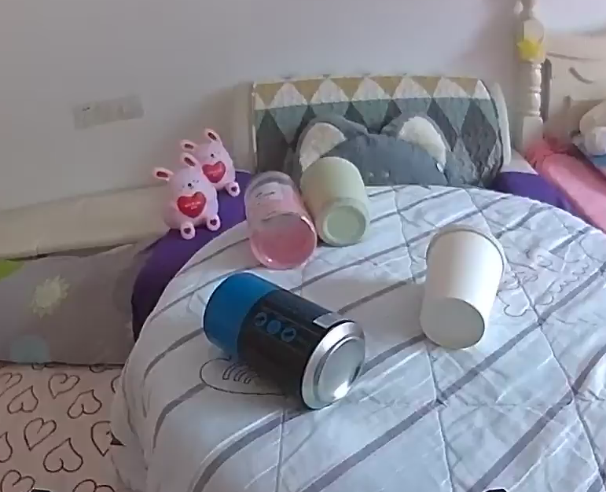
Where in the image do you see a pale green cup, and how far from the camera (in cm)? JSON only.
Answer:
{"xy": [336, 203], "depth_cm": 51.8}

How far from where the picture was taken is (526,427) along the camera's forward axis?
0.945ft

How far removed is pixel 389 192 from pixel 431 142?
22.13 inches

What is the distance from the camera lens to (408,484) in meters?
0.258

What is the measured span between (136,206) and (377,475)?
54.24 inches

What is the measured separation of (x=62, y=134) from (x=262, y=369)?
1547 millimetres

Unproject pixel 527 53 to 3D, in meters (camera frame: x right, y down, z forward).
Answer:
(0.647, -0.589, 1.231)

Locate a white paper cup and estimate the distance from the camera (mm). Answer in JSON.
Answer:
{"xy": [461, 288], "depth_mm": 358}

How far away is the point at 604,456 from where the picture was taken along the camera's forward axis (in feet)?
0.835

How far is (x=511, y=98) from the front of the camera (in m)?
1.361

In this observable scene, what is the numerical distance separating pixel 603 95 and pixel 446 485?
147.8 cm

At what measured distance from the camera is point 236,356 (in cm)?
34.7

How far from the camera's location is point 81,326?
1055 mm

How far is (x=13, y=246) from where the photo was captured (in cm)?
136.4

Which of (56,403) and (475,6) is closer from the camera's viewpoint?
(56,403)

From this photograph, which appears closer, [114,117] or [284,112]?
[284,112]

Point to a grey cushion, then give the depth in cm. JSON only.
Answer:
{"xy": [379, 152], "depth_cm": 114.3}

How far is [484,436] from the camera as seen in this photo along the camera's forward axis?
286 millimetres

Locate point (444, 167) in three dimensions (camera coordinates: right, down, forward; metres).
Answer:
(0.351, -0.208, 1.174)

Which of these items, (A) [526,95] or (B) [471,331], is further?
(A) [526,95]

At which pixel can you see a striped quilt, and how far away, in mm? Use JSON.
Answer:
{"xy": [434, 467], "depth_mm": 268}

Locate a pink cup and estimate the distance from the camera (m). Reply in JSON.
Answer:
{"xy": [278, 219], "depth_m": 0.486}
